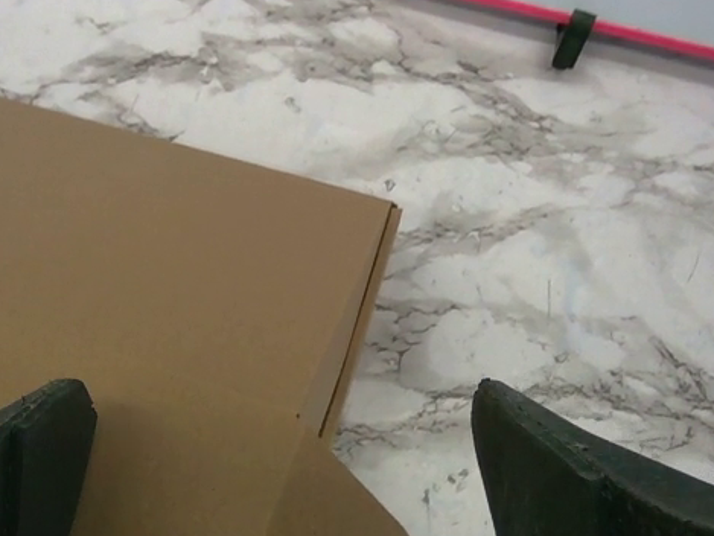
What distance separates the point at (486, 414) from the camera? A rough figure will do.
14cm
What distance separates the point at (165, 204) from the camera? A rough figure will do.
26cm
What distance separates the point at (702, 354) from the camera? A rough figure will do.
37cm
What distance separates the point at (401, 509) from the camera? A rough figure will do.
34cm
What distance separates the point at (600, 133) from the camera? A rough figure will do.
41cm
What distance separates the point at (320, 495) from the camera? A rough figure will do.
15cm
